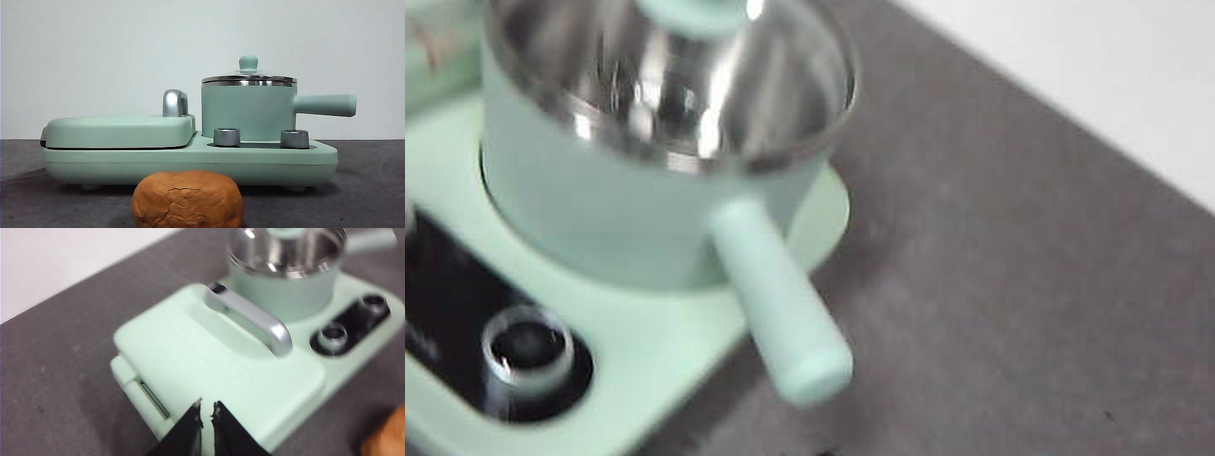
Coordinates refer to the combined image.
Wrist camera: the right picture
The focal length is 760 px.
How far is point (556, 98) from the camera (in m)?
0.276
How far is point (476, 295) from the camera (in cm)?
31.5
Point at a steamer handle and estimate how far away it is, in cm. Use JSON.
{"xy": [781, 302], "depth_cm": 28.8}
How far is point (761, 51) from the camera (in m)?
0.356
